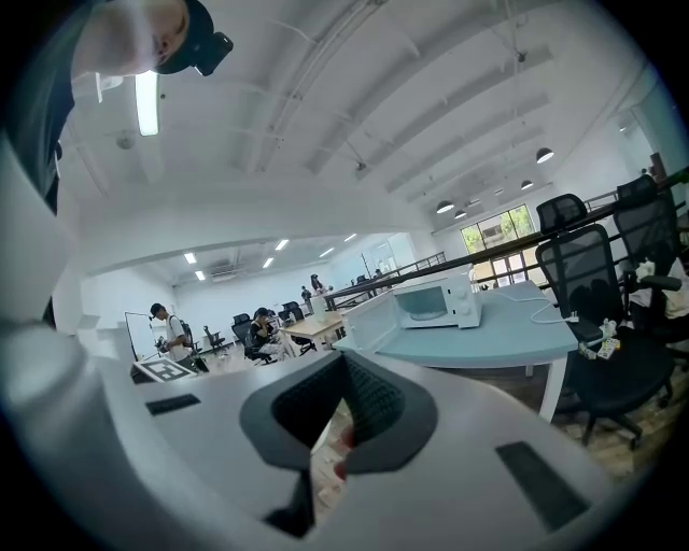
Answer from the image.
**Question:** What's the camera depth reading for the surface at (469, 316)?
(a) 0.6 m
(b) 2.7 m
(c) 1.3 m
(d) 5.8 m
**Answer:** a

**Question:** please estimate depth for the surface at (384, 225)
(a) 4.8 m
(b) 6.9 m
**Answer:** a

**Question:** Guess how far the surface at (415, 258) is from the lens.
(a) 1.4 m
(b) 5.5 m
(c) 2.8 m
(d) 0.7 m
**Answer:** b

**Question:** How far away does the surface at (355, 128) sit from the point where this was shot?
(a) 2.3 m
(b) 4.7 m
**Answer:** a

**Question:** How far is the surface at (388, 188) beyond the surface at (329, 135) as seen from the camera?
(a) 2.7 m
(b) 1.5 m
**Answer:** a

**Question:** How far is the surface at (327, 274) away from the surface at (415, 258)?
(a) 1.7 m
(b) 0.5 m
(c) 3.3 m
(d) 0.9 m
**Answer:** c

**Question:** Compute the depth of the surface at (327, 274) in camera coordinates.
(a) 1.6 m
(b) 6.2 m
(c) 12.4 m
(d) 3.1 m
**Answer:** b

